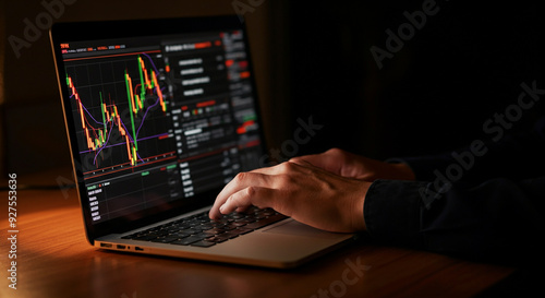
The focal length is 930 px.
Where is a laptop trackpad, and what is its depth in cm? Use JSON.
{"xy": [300, 230], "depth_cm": 93.2}
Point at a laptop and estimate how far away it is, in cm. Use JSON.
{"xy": [170, 140], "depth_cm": 107.4}
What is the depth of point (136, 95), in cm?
103.5
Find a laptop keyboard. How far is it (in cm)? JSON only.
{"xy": [207, 227], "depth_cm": 96.0}
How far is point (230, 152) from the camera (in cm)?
116.5
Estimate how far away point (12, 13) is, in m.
1.26
